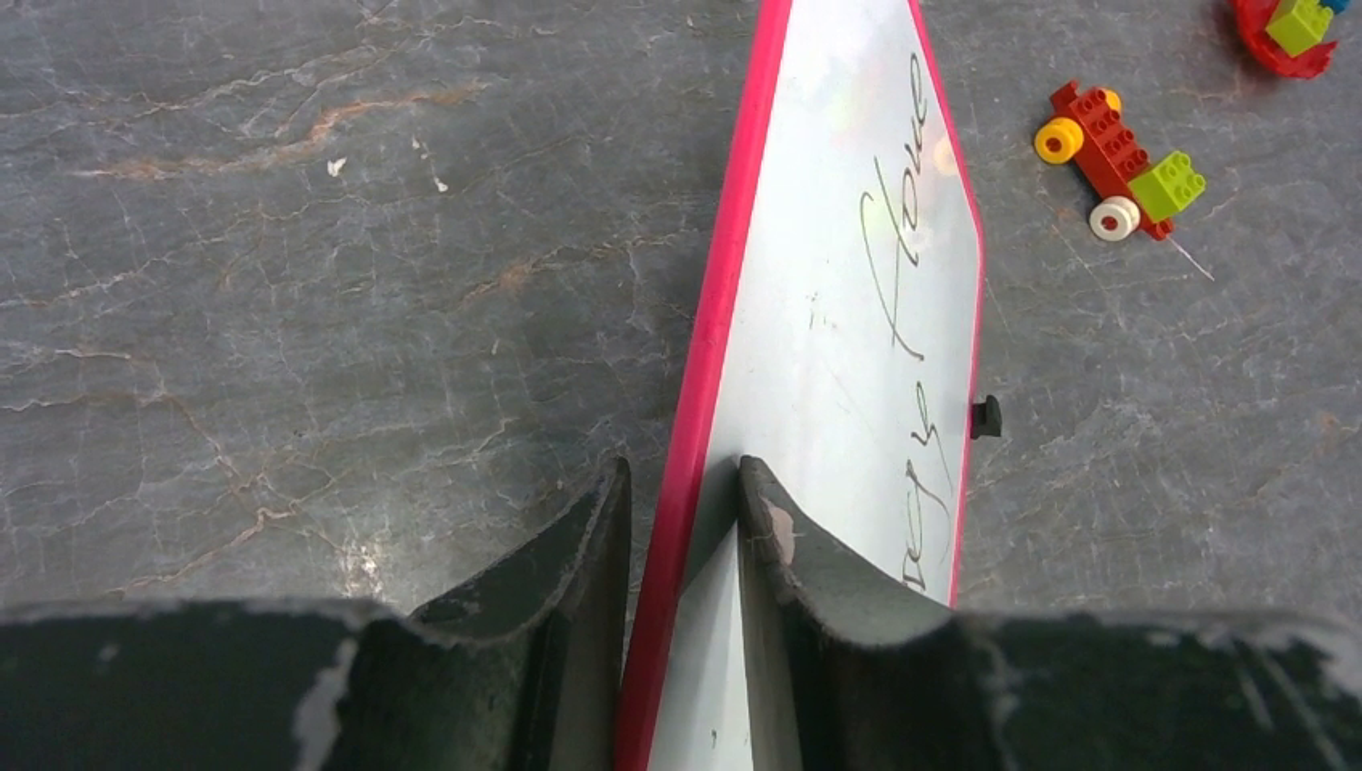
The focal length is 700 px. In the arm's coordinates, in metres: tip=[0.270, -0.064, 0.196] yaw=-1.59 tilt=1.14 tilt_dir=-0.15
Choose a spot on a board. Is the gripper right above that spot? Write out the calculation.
Board: at (829, 365)
Going straight down, the gripper lands at: (682, 474)
Error right in the image ≈ 0.052 m
Error up in the image ≈ 0.036 m
Image right, in the arm's axes = (cos(yaw), sin(yaw)) = (cos(-1.59), sin(-1.59)) = (-0.019, -1.000)
Image up, in the arm's axes = (-sin(yaw), cos(yaw)) = (1.000, -0.019)
Move = error right * image right + error up * image up = 0.052 * (-0.019, -1.000) + 0.036 * (1.000, -0.019) = (0.035, -0.053) m
Goal = tip + move = (0.270, -0.064) + (0.035, -0.053) = (0.305, -0.117) m
Length of the move = sqrt(0.035^2 + (-0.053)^2) = 0.064 m
Lined up (within 0.02 m)? 0.064 >= 0.02, so no
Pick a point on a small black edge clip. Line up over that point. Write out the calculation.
Small black edge clip: at (985, 413)
Going straight down, the gripper lands at: (682, 474)
Error right in the image ≈ 0.220 m
Error up in the image ≈ 0.058 m
Image right, in the arm's axes = (cos(yaw), sin(yaw)) = (cos(-1.59), sin(-1.59)) = (-0.019, -1.000)
Image up, in the arm's axes = (-sin(yaw), cos(yaw)) = (1.000, -0.019)
Move = error right * image right + error up * image up = 0.220 * (-0.019, -1.000) + 0.058 * (1.000, -0.019) = (0.054, -0.221) m
Goal = tip + move = (0.270, -0.064) + (0.054, -0.221) = (0.324, -0.285) m
Length of the move = sqrt(0.054^2 + (-0.221)^2) = 0.228 m
Lined up already (within 0.02 m)? 0.228 >= 0.02, so no
